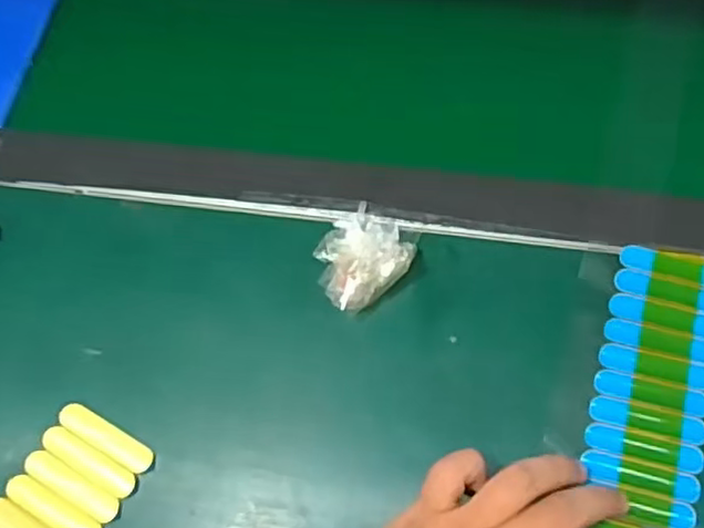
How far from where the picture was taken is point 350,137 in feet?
2.59

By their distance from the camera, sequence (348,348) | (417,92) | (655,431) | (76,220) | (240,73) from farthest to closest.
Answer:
(417,92), (240,73), (76,220), (348,348), (655,431)

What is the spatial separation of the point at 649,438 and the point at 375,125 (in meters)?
0.52

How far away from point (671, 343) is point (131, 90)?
18.93 inches

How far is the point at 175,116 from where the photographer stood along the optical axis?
2.189 ft

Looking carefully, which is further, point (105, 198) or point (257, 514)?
point (105, 198)

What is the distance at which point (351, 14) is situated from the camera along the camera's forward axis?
765mm

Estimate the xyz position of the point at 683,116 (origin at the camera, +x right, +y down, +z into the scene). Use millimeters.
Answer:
(211, -94, 440)

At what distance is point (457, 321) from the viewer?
41.1cm

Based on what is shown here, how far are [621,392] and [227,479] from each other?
22.5cm

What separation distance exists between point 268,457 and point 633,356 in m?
0.21

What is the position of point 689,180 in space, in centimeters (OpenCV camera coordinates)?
(21.4, -5.3, 43.6)

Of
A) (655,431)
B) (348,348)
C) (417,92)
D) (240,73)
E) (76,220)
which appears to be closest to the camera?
(655,431)

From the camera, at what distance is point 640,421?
0.37 metres

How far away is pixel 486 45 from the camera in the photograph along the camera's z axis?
81.4 centimetres

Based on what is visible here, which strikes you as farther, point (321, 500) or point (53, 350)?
point (53, 350)

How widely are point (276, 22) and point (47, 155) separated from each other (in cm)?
28.8

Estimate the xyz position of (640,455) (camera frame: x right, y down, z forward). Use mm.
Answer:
(156, 103, 366)

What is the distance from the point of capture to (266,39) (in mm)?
723

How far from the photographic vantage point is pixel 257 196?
0.46m

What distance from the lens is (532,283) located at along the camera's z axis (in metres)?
0.41

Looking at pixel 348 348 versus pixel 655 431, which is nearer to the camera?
pixel 655 431

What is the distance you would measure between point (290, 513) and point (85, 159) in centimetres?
33.6
